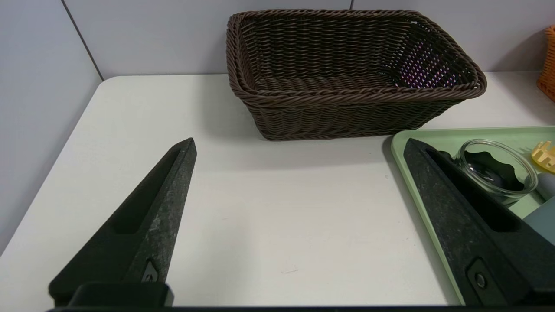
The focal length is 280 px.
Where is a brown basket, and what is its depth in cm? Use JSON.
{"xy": [341, 74], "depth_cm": 46.9}
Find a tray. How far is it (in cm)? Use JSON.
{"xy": [521, 138], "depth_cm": 39.2}
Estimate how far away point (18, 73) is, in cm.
30.8
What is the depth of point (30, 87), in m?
0.323
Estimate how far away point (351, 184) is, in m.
0.337
